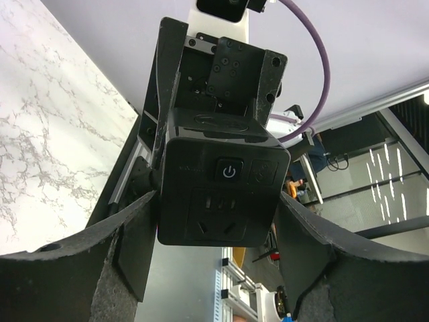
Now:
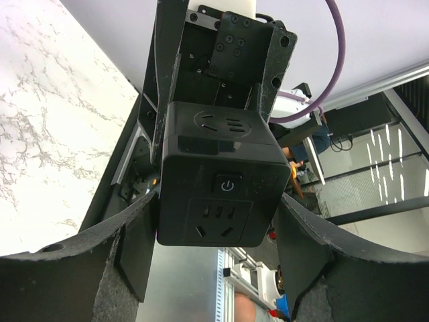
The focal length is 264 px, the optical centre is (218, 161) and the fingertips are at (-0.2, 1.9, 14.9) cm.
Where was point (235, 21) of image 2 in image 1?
[230, 45]
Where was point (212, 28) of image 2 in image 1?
[209, 52]
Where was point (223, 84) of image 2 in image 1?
[220, 104]
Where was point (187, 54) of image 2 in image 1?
[186, 77]
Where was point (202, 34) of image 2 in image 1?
[200, 58]
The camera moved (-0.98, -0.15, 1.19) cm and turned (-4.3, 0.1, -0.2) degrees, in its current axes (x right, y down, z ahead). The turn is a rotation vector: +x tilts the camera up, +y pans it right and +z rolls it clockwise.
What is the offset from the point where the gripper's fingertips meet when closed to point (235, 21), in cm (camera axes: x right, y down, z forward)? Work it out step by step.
Same point in image 1: (230, 45)
Lens distortion: small
Without the rotation = (230, 45) rotated by (4.3, -0.1, 0.2) degrees = (230, 21)
Parallax in x = 230 - 235 = -5 px, too small to triangulate
Depth ≈ 20.2 cm
Right of the camera = (x - centre x) * depth / focal length = (235 - 218) * 20.2 / 264 = 1.3 cm
Down from the camera = (y - centre y) * depth / focal length = (21 - 161) * 20.2 / 264 = -10.7 cm
From the fingertips = (right, down, depth) - fingertips = (1.3, -10.7, 20.2) - (-0.2, 1.9, 14.9) = (1.5, -12.6, 5.3) cm
Would the fingertips close on that exact spot? no
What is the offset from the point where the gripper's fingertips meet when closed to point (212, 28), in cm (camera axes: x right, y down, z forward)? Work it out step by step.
Same point in image 1: (209, 52)
Lens distortion: small
Without the rotation = (209, 52) rotated by (4.3, -0.1, 0.2) degrees = (209, 28)
Parallax in x = 209 - 212 = -3 px, too small to triangulate
Depth ≈ 20.8 cm
Right of the camera = (x - centre x) * depth / focal length = (212 - 218) * 20.8 / 264 = -0.5 cm
Down from the camera = (y - centre y) * depth / focal length = (28 - 161) * 20.8 / 264 = -10.5 cm
From the fingertips = (right, down, depth) - fingertips = (-0.5, -10.5, 20.8) - (-0.2, 1.9, 14.9) = (-0.3, -12.4, 5.9) cm
Would the fingertips close on that exact spot? no
